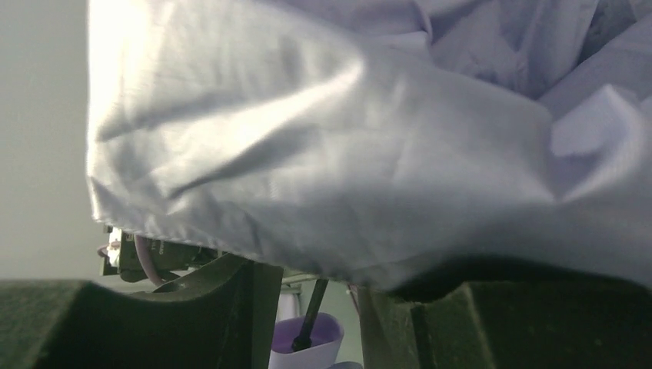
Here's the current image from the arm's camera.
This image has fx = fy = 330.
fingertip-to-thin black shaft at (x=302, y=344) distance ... 3.5 inches.
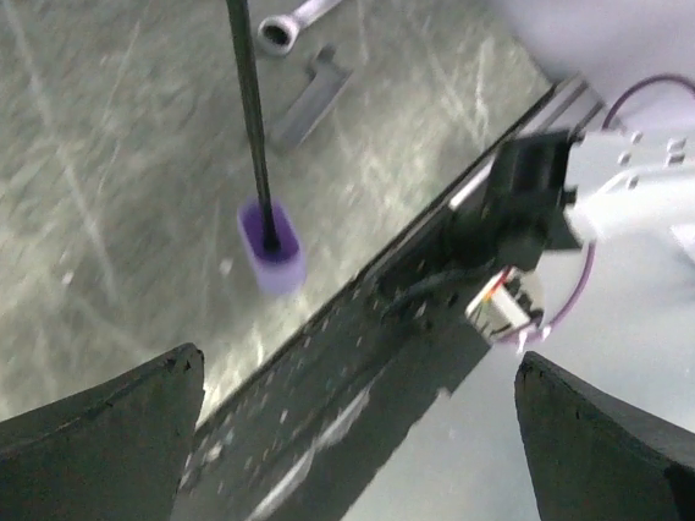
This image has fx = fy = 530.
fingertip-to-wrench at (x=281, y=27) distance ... 16.2 inches.
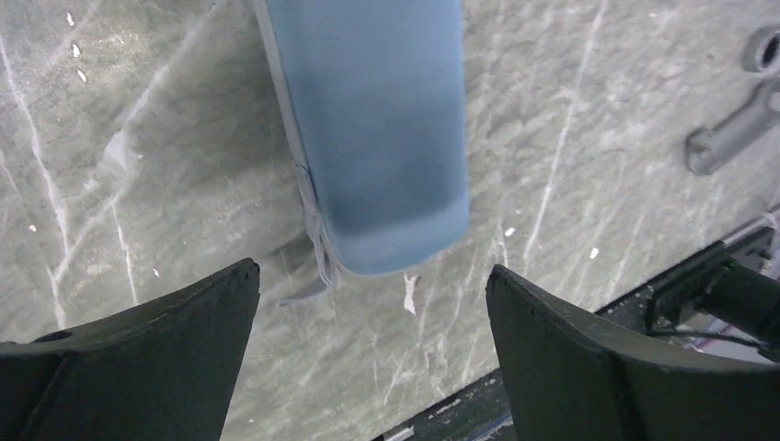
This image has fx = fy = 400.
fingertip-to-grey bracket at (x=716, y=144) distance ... 13.9 inches.
